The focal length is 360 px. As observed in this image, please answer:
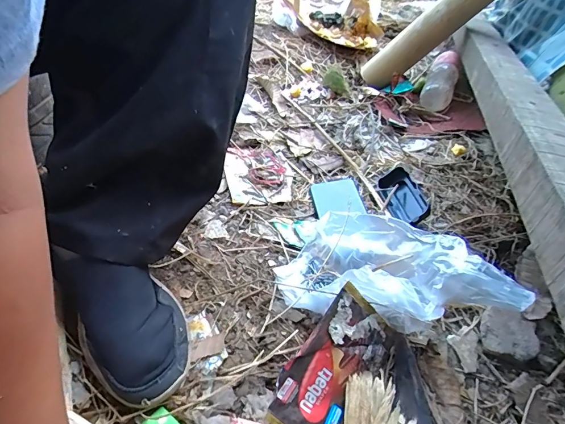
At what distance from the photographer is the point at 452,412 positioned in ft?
1.184

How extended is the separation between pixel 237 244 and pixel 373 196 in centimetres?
23.9

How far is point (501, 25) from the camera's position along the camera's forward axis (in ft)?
2.797

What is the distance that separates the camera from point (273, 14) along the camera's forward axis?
1.068m

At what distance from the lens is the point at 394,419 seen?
1.089 ft

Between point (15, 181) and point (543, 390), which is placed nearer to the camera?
point (15, 181)

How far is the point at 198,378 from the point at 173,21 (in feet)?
1.149

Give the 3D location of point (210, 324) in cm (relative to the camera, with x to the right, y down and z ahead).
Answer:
(-8.3, 13.0, 41.7)

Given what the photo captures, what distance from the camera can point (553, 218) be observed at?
319mm

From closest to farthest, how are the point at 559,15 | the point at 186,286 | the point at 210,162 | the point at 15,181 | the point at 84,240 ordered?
1. the point at 15,181
2. the point at 84,240
3. the point at 210,162
4. the point at 186,286
5. the point at 559,15

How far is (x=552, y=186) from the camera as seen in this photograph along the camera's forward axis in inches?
13.07

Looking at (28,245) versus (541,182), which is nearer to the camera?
(28,245)

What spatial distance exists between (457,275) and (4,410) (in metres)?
0.373

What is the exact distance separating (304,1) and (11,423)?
4.060ft

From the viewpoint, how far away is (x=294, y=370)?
34.4cm

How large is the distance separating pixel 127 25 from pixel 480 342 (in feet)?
1.668

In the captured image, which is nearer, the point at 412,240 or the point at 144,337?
the point at 144,337

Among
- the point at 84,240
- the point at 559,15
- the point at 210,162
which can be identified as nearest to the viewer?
the point at 84,240

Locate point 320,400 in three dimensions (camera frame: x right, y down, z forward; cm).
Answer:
(3.7, 18.5, 35.3)

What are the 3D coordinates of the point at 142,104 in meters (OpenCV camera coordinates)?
(-0.134, -0.103, 0.345)

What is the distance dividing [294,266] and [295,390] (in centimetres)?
16.0

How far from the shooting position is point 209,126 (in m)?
0.365

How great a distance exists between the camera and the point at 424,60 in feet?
3.104
